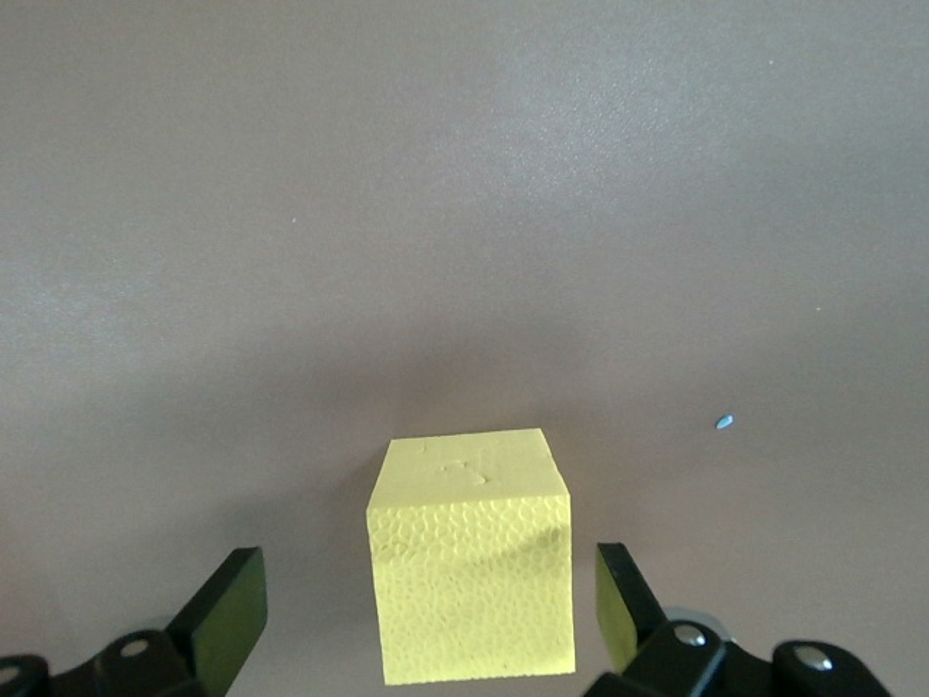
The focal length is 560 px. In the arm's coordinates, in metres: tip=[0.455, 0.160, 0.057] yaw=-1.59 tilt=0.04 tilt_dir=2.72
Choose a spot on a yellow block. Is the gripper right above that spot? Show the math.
Yellow block: pixel (469, 511)
Where the gripper would land: (431, 555)
Offset right in the image: about 0.012 m
Offset up in the image: about 0.013 m
Image right, in the arm's axes = (cos(yaw), sin(yaw)) = (cos(-1.59), sin(-1.59)) = (-0.019, -1.000)
Image up, in the arm's axes = (-sin(yaw), cos(yaw)) = (1.000, -0.019)
Move = offset right * image right + offset up * image up = 0.012 * (-0.019, -1.000) + 0.013 * (1.000, -0.019) = (0.013, -0.012) m
New position = tip + move = (0.455, 0.160) + (0.013, -0.012) = (0.468, 0.148) m
Length of the move = sqrt(0.013^2 + (-0.012)^2) = 0.018 m
Lined up (within 0.02 m)? 0.018 < 0.02, so yes
